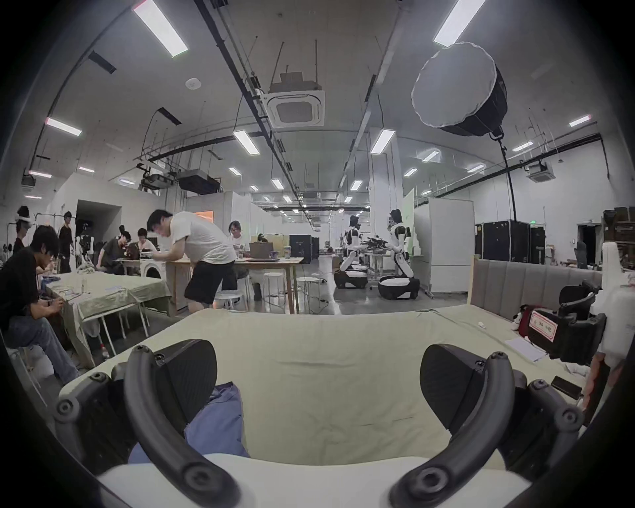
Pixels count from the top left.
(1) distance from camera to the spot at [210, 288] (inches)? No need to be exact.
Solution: Roughly 55 inches
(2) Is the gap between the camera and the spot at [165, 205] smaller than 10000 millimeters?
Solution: Yep
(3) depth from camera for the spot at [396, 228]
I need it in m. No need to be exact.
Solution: Roughly 2.95 meters
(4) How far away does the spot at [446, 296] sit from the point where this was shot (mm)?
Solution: Roughly 2851 millimeters
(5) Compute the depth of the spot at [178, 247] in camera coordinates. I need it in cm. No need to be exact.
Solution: Roughly 120 centimeters
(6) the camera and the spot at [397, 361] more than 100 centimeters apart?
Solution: Nope
